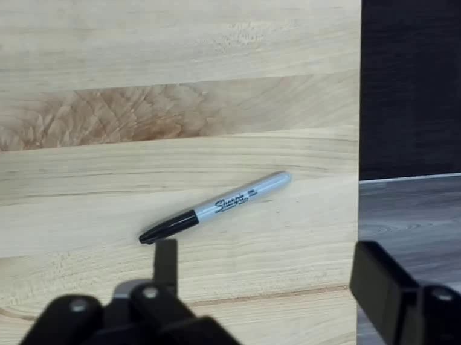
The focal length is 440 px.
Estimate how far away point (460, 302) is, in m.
0.118
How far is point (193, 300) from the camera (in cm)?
39.0
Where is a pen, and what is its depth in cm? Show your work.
Location: (270, 183)
Endpoints: (140, 240), (290, 174)
Size in pixels = √((290 - 140)² + (240 - 174)²) = 164 px
Real size ≈ 13.7 cm
Distance = focal length · real size / size in pixels = 440 · 13.7 / 164 = 36.8 cm
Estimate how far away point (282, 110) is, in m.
0.363
